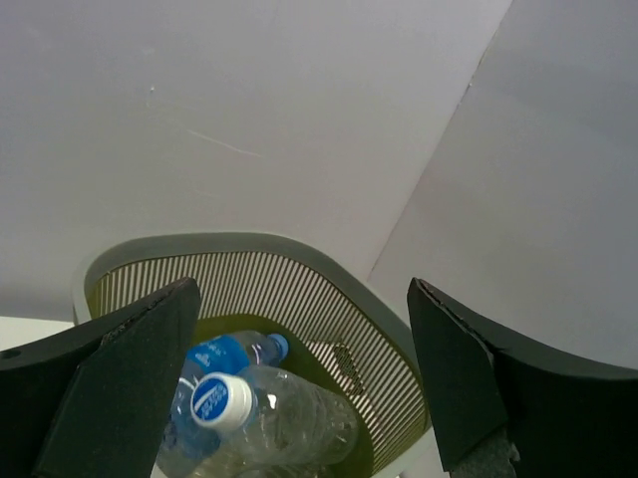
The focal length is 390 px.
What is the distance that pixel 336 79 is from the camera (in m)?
0.526

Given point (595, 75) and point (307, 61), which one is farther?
point (307, 61)

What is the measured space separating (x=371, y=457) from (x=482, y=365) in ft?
0.973

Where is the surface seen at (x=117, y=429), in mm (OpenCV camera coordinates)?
(-48, 44, 91)

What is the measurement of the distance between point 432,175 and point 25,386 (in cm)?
62.3

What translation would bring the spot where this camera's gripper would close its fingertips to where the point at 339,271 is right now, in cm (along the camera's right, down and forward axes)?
(2.7, 1.1, 25.4)

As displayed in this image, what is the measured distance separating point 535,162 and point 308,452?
1.314 ft

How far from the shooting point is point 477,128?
552 mm

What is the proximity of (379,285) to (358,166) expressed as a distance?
0.743 feet

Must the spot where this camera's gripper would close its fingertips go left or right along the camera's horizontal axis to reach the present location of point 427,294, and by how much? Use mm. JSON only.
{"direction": "right", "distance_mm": 42}

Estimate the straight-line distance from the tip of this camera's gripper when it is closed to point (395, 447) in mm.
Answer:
228

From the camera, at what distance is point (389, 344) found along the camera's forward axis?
1.171ft

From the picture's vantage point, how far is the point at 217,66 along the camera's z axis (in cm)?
48.0

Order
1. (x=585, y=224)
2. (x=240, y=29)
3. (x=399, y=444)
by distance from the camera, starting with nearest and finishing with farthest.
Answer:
(x=399, y=444)
(x=585, y=224)
(x=240, y=29)

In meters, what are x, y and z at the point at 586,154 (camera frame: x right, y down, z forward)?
(0.280, -0.094, 0.404)

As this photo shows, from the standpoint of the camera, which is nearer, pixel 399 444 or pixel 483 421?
pixel 483 421

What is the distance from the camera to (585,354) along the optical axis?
369 mm

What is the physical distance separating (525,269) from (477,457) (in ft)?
1.345

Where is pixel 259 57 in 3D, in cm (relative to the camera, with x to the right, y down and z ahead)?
(-7.5, -23.6, 48.7)

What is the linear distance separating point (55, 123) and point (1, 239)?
0.623 ft

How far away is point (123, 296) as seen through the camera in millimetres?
324

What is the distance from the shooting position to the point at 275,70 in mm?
500

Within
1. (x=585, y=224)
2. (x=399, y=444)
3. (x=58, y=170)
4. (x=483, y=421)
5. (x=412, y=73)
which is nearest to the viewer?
(x=483, y=421)

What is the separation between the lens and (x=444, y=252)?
1.874ft

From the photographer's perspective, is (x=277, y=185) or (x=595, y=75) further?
(x=277, y=185)

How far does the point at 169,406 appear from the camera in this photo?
0.124 meters

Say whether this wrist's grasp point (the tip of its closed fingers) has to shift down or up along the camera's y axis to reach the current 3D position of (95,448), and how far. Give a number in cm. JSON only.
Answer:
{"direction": "down", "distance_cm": 2.7}
